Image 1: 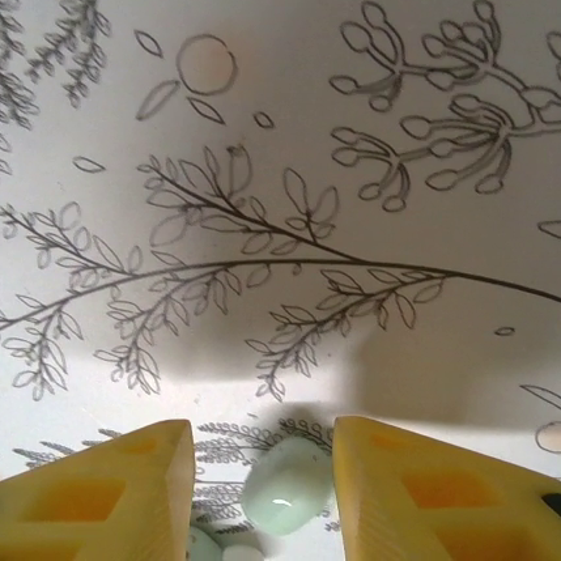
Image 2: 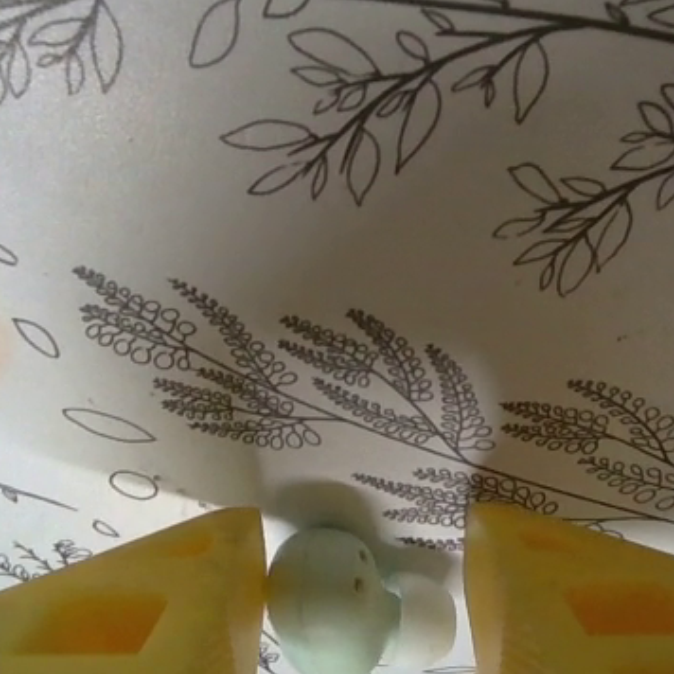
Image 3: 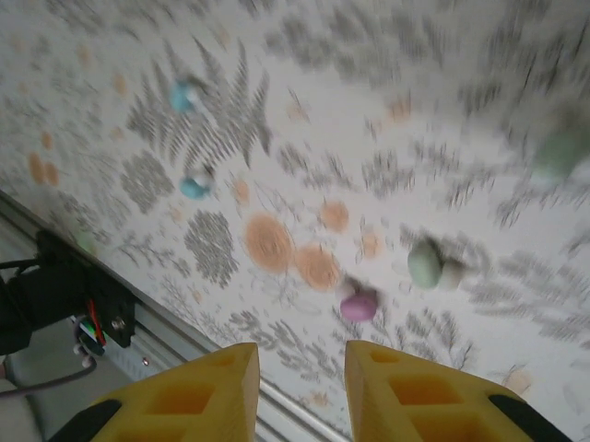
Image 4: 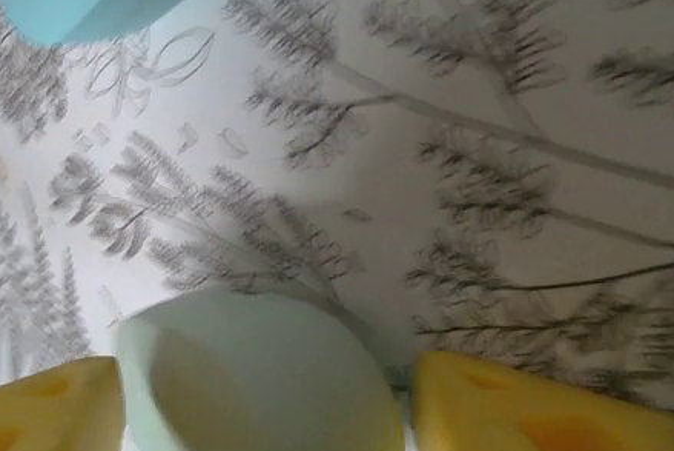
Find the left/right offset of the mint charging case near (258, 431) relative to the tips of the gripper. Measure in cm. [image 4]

0.2 centimetres to the left

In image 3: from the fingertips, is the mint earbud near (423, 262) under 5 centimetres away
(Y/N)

N

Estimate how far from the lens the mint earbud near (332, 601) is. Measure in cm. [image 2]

9.0 centimetres

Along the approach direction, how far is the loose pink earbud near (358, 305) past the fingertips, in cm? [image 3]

9.7 centimetres

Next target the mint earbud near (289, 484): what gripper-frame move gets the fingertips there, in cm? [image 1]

0.5 centimetres to the right, 1.4 centimetres down, 0.2 centimetres forward

